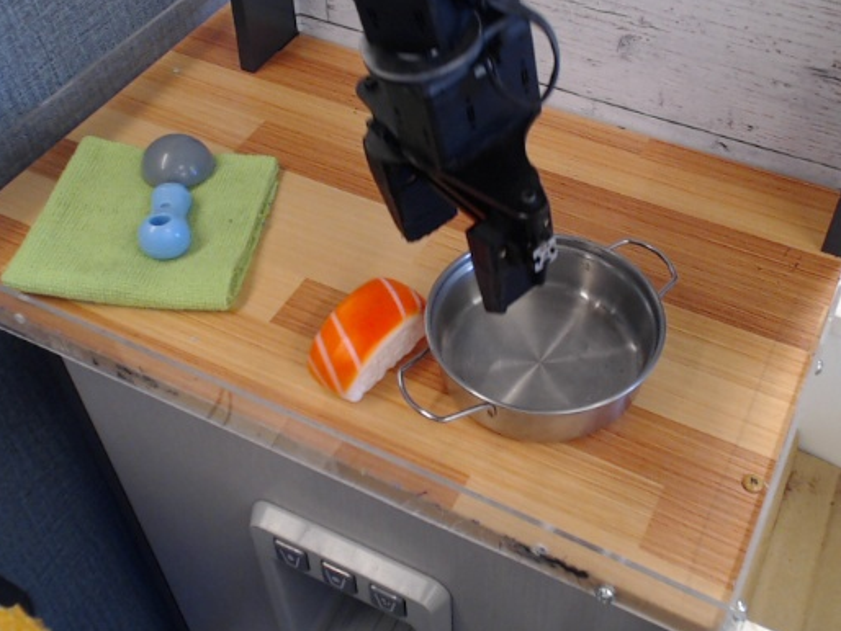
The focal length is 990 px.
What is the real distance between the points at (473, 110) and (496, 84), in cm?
1.2
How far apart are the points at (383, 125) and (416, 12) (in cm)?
8.6
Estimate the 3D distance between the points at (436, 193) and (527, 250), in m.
0.08
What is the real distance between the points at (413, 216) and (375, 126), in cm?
4.2
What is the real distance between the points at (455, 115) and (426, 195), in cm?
7.8
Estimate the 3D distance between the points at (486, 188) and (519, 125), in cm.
3.2
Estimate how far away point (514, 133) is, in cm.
34.6
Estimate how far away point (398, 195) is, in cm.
39.2
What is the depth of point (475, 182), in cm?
33.3
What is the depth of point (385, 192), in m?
0.40
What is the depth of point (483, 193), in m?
0.33
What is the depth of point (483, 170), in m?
0.34
